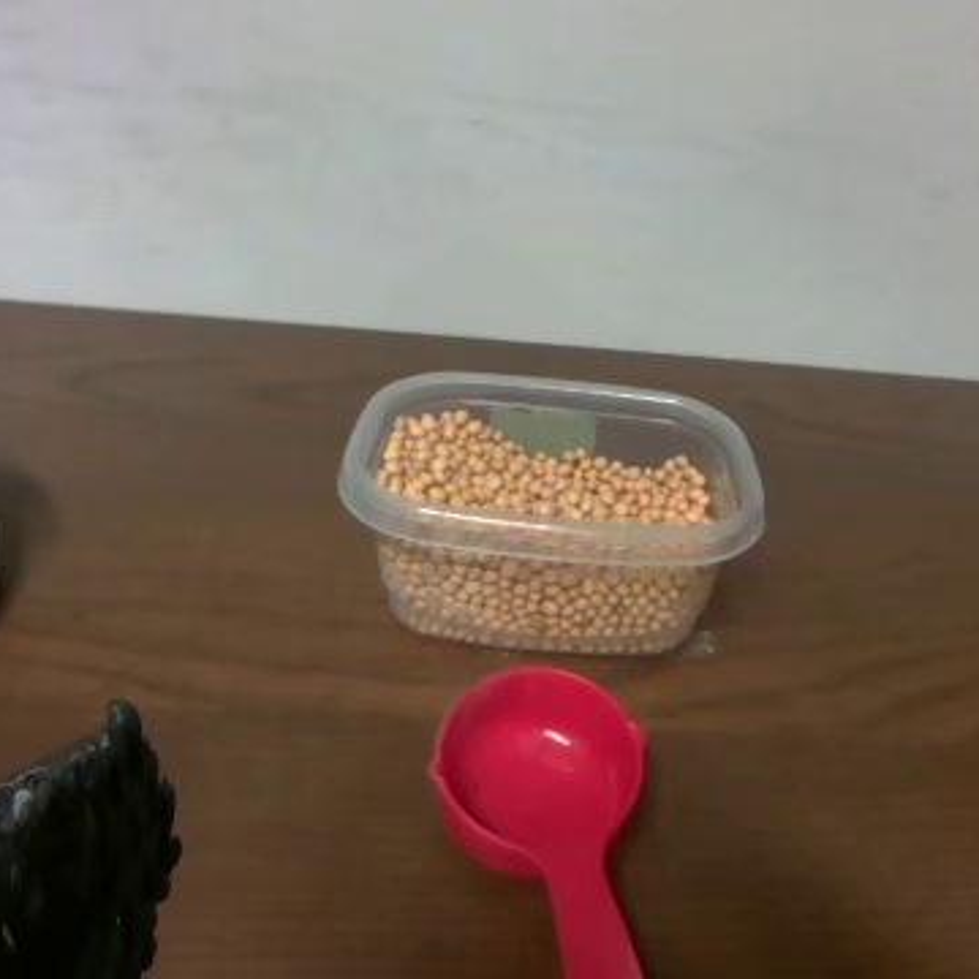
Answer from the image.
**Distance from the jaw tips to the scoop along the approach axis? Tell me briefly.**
154 mm more.

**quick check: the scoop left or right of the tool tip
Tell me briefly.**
Hmm, left.

